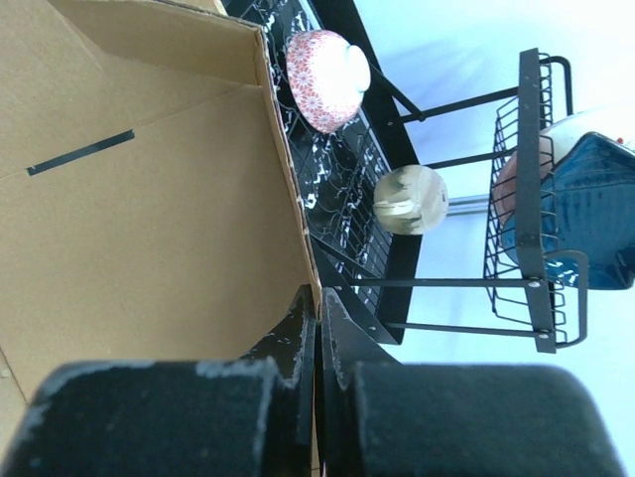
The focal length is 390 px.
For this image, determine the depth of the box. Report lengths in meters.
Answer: approx. 0.179 m
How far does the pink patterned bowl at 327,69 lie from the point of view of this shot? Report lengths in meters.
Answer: approx. 0.408 m
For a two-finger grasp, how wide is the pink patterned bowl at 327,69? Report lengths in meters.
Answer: approx. 0.092 m
